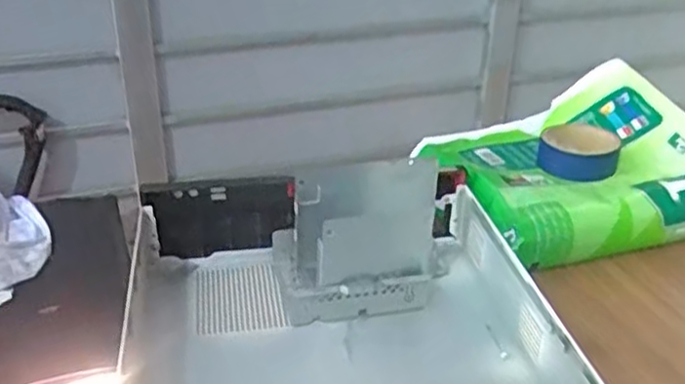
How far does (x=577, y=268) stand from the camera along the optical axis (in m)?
0.702

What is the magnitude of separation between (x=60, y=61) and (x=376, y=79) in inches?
24.95

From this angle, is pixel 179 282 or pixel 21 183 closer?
pixel 179 282

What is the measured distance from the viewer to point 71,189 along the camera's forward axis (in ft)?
4.212

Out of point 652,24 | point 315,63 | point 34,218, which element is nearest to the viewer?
point 34,218

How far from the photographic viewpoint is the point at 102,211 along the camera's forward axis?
1.273 metres

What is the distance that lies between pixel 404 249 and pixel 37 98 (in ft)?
2.373

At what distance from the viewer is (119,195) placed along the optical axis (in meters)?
1.264

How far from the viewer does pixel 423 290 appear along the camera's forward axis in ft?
2.108

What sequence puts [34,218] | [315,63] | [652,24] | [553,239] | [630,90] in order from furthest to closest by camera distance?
[652,24]
[315,63]
[34,218]
[630,90]
[553,239]

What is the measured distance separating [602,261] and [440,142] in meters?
0.231

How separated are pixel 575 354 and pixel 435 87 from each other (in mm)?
1081

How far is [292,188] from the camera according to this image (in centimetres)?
68.2

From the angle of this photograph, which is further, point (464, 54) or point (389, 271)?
point (464, 54)

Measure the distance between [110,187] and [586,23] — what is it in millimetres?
1126

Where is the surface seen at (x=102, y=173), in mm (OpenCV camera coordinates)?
(-438, -33, 1293)

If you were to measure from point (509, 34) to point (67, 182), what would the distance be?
972mm

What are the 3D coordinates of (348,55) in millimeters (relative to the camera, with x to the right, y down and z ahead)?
(13, -284, 1466)

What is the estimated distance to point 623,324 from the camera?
61.5 centimetres

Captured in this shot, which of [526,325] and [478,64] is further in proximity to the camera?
[478,64]

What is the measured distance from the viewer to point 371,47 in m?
1.475

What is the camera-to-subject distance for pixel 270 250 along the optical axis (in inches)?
27.35

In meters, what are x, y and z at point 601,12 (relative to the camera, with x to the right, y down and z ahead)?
(0.604, -0.420, 1.649)
